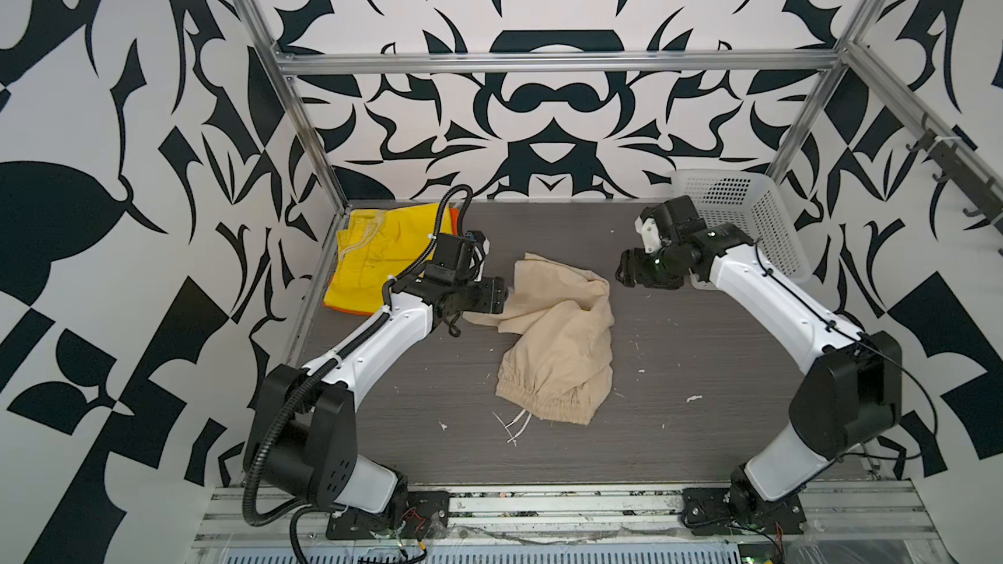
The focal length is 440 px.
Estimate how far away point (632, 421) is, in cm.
85.9
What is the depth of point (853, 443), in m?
0.471
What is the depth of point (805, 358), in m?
0.489
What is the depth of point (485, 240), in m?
0.835
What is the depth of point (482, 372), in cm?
92.9
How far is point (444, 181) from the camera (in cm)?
123.6
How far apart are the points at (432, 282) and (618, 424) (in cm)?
47.4
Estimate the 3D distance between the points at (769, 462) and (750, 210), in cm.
76.4
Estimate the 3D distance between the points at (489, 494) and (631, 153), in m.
0.865
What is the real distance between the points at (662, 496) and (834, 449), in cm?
40.0
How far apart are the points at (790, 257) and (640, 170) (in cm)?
42.8
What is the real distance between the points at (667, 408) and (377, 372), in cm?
59.1
